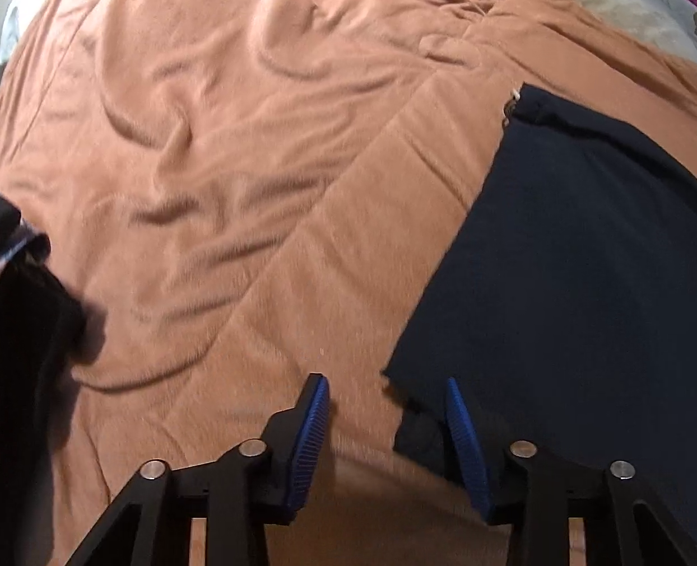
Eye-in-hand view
Q1. Point (103, 373) — depth? (in cm) Digits only.
A1. 12.9

Q2. Camera-to-orange blanket seen at (241, 127) range? (in cm) Digits only.
A2. 19.8

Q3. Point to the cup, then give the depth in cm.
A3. Not visible.

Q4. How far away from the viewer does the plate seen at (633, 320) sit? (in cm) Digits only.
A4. No plate in this image.

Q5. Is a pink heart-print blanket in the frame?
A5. No.

